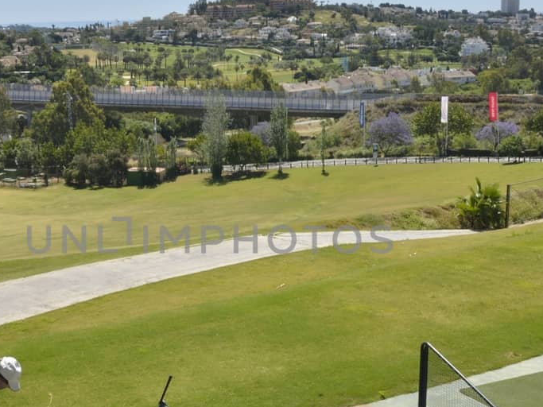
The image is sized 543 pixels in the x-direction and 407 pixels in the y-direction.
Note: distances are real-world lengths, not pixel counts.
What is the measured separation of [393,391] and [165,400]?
3350 millimetres

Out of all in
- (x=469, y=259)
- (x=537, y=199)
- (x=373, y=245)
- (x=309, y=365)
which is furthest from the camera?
(x=537, y=199)

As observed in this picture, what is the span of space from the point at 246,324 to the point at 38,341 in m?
3.71

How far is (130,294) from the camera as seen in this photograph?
23.2m

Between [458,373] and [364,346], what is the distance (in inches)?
173

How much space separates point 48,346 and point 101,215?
45.9 meters

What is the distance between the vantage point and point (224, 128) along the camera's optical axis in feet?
260

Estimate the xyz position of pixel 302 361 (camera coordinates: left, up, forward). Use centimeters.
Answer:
(-48, -251, 1351)

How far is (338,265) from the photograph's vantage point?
86.3 ft

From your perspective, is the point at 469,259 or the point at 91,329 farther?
the point at 469,259

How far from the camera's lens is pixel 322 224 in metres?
35.9

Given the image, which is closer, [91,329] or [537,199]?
[91,329]

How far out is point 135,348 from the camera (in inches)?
557

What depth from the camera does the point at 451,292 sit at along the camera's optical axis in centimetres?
1735

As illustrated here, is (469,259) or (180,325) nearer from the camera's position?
(180,325)

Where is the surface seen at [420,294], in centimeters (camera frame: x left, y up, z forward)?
(-295, -182, 1714)

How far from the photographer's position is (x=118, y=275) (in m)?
26.3

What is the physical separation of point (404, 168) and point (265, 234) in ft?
116

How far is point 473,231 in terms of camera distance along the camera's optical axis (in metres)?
33.5

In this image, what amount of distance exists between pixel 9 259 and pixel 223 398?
1018 inches

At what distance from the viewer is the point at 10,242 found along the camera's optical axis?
44823 millimetres

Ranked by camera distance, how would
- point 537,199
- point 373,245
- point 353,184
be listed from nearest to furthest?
point 373,245 → point 537,199 → point 353,184

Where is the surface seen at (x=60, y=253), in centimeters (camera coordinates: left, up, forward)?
(955, -228, 3782)
